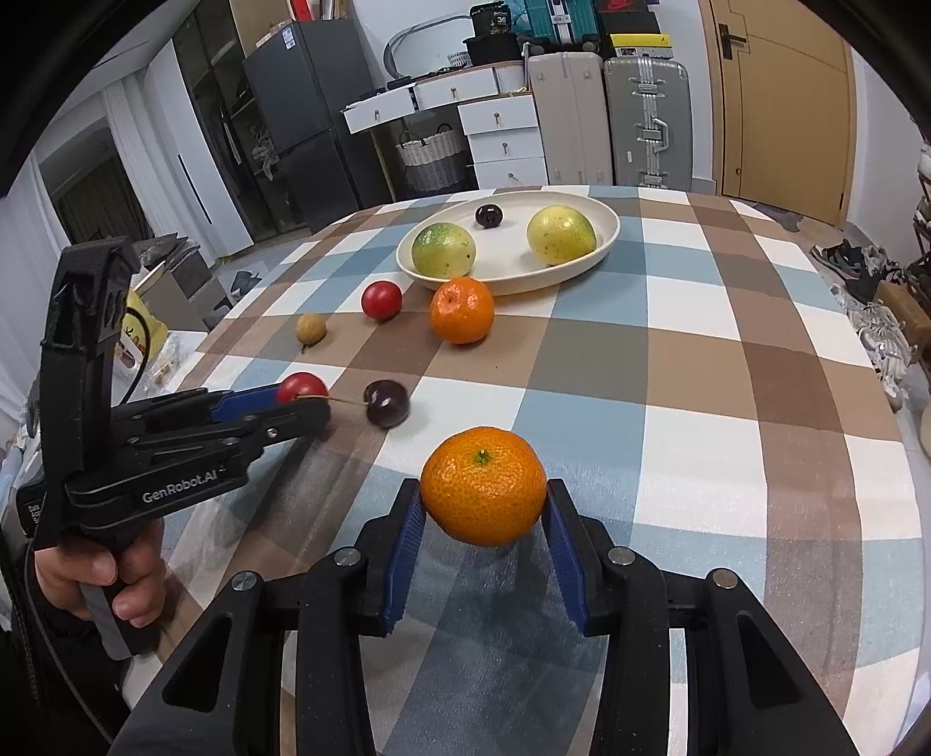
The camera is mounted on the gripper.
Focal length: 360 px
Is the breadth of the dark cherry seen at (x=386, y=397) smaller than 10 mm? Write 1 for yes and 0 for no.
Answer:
0
